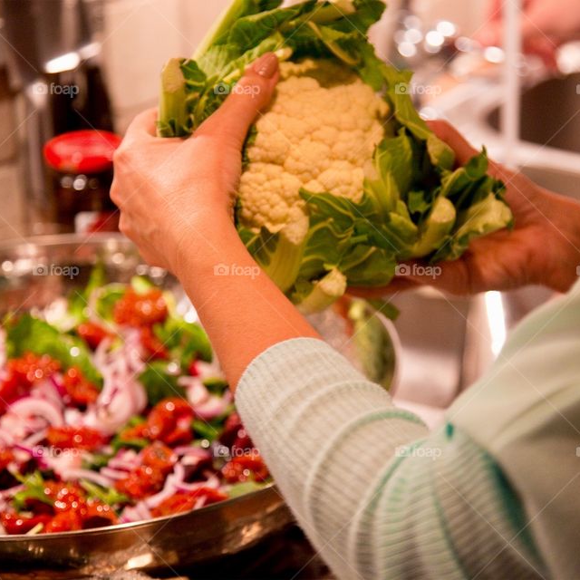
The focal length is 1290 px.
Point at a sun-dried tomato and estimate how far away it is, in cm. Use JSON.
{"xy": [187, 501], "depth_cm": 88.9}
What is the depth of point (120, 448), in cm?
96.0
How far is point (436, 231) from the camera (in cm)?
89.6
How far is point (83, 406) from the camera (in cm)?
100.1
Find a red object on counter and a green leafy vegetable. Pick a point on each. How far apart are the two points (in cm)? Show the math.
Red object on counter: pixel (83, 179), depth ≈ 112.9 cm
Green leafy vegetable: pixel (50, 345), depth ≈ 103.5 cm
Gap across the image ≈ 14.1 cm
Depth gap = 112.9 - 103.5 = 9.4 cm
Straight-line distance = √(gap across the image² + depth gap²) = √(14.1² + 9.4²) = 16.9 cm
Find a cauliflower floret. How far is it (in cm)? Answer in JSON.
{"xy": [309, 144], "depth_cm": 87.3}
